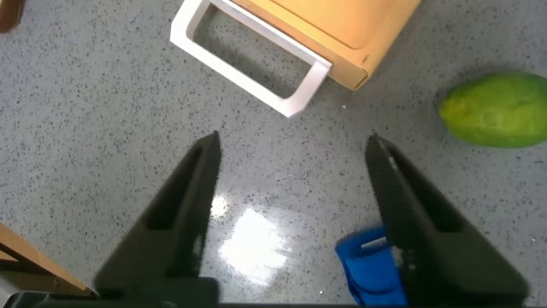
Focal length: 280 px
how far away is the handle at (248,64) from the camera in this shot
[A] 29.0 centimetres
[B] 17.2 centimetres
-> A
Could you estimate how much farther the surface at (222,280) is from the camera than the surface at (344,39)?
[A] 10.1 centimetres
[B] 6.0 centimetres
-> A
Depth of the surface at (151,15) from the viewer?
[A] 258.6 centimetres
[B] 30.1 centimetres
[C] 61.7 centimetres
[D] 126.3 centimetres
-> B
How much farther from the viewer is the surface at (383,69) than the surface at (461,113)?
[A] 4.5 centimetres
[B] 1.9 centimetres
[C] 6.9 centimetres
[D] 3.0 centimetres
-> A
